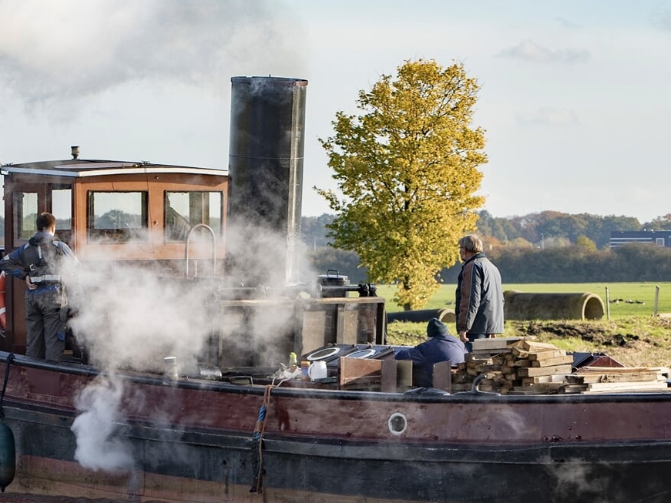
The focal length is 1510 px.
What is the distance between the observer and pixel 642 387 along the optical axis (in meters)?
14.9

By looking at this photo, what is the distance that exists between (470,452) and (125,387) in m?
3.98

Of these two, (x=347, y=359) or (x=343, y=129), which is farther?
(x=343, y=129)

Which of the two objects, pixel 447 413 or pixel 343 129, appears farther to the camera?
pixel 343 129

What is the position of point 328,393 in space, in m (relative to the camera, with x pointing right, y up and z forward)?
(-0.07, -1.40, 14.97)

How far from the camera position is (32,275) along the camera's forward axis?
16.5m

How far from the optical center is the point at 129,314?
1681cm

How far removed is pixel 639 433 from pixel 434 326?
224cm

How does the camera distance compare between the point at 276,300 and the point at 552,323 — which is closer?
the point at 276,300

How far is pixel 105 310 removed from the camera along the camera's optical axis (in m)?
16.9

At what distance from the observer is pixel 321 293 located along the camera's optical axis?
17.1 metres

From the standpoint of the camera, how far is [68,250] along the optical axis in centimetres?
1637

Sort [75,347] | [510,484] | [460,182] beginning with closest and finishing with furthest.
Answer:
1. [510,484]
2. [75,347]
3. [460,182]

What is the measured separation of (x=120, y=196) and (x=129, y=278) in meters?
1.04

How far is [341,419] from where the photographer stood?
49.1 ft

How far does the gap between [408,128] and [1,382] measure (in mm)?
29475

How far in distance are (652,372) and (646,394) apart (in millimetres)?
1380

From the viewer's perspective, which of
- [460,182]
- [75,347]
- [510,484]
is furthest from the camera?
[460,182]

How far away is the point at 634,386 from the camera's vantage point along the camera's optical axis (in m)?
14.9

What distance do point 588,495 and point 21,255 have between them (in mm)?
6721

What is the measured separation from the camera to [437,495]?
14653 mm

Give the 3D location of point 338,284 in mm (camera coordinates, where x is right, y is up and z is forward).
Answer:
(36, -382, 17482)

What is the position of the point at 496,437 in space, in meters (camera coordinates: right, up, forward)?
(1.51, -1.75, 14.28)
